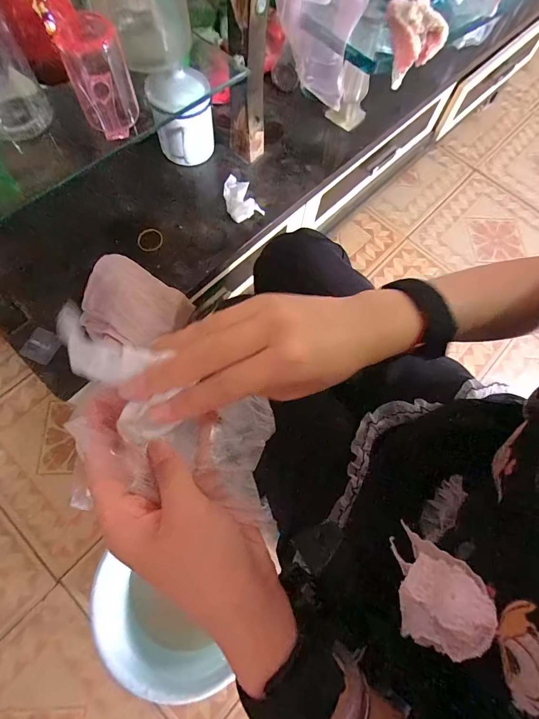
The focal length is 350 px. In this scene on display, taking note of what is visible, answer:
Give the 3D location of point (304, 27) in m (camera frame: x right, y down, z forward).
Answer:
(0.056, -0.534, 0.559)

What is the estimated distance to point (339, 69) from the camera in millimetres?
614

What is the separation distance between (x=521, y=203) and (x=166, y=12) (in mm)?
1247

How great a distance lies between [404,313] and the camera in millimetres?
235

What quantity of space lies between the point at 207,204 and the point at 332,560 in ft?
2.039

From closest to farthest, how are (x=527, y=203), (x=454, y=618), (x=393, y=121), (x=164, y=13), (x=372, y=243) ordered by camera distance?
(x=454, y=618) → (x=164, y=13) → (x=393, y=121) → (x=372, y=243) → (x=527, y=203)

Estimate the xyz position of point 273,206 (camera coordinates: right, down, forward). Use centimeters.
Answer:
(0.7, -28.9, 65.7)

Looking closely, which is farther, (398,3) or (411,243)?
(411,243)

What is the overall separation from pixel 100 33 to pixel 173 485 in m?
0.497

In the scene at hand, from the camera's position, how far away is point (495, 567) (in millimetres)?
290

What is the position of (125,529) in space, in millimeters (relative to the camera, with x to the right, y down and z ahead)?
(-70, 83, 169)

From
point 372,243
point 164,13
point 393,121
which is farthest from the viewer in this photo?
point 372,243

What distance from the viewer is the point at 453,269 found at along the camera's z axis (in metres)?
1.049

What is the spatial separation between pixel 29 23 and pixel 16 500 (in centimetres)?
84.5

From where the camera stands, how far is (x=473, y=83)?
0.969 metres

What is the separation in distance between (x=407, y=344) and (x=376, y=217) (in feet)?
3.303

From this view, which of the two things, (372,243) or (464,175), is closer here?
(372,243)

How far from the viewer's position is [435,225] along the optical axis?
3.680 ft

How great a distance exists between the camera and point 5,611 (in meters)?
0.695

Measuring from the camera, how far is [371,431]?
0.419 meters

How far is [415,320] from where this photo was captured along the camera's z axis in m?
0.233

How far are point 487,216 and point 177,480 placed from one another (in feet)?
4.402

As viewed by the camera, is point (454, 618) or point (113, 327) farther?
point (113, 327)
